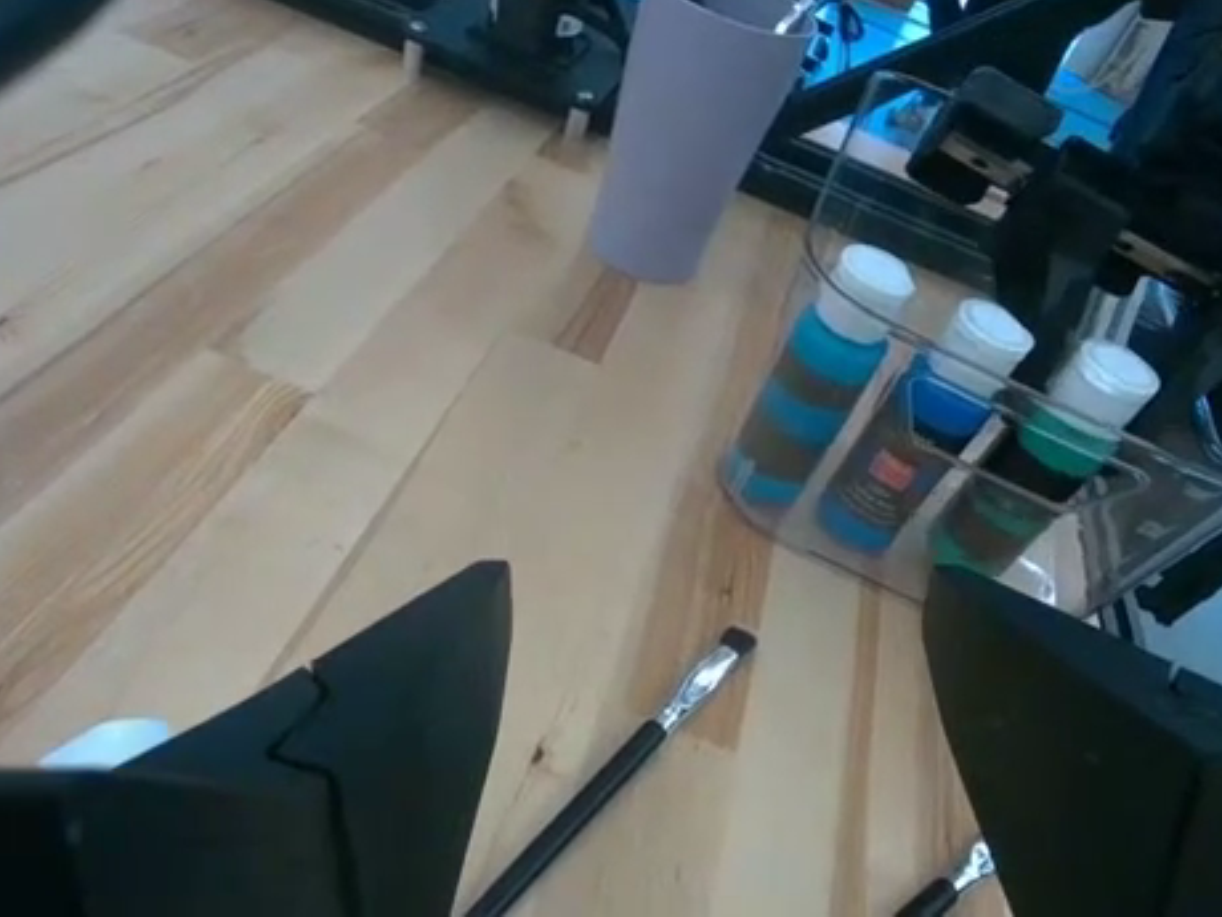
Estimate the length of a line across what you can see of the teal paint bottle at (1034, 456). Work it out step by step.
Real size ≈ 2.8 cm
Opposite edges: (1010, 436), (1074, 491)
Apparent size = sqrt((1074 - 1010)^2 + (491 - 436)^2) = 84 px
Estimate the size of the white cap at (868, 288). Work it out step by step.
Real size ≈ 3.1 cm
Opposite edges: (844, 336), (886, 253)
Apparent size = sqrt((886 - 844)^2 + (336 - 253)^2) = 93 px
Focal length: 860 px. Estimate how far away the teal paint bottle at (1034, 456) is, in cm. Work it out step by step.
Depth = focal length * real size / apparent size = 860 * 2.8 / 84 = 28.7 cm
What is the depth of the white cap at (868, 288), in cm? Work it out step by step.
Depth = focal length * real size / apparent size = 860 * 3.1 / 93 = 28.7 cm
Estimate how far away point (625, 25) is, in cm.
54.2
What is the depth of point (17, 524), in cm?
24.3
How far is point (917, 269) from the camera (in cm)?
52.6
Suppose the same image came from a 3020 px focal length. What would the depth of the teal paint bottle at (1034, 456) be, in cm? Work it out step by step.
Depth = focal length * real size / apparent size = 3020 * 2.8 / 84 = 100.7 cm
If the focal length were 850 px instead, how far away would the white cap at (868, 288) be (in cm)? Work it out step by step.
Depth = focal length * real size / apparent size = 850 * 3.1 / 93 = 28.3 cm
